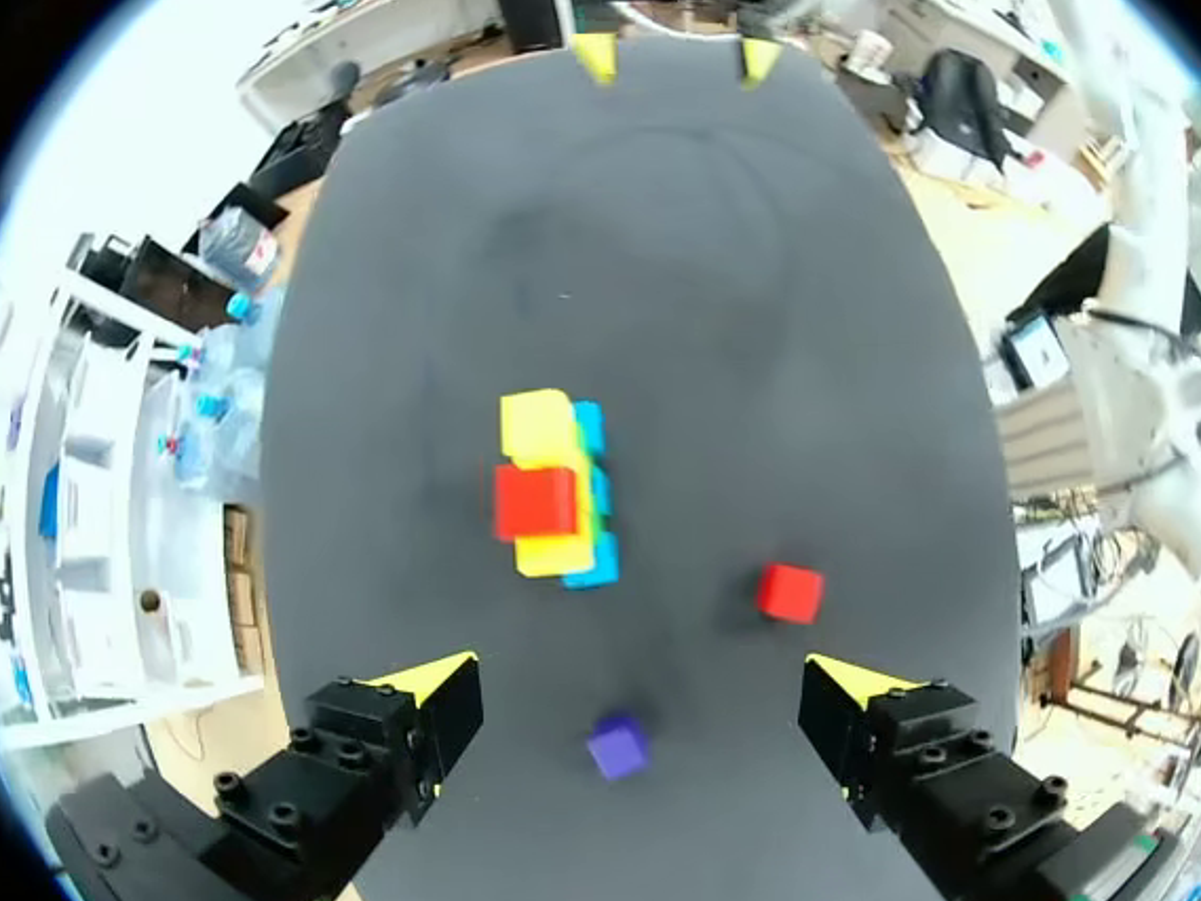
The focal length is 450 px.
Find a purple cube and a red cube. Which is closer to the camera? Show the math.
Purple cube: pixel (615, 743), depth ≈ 25.3 cm
Red cube: pixel (537, 499), depth ≈ 18.1 cm
Comparison: 18.1 < 25.3
Answer: red cube
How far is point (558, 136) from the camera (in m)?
0.342
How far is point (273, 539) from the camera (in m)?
0.314
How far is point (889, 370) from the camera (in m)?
0.297
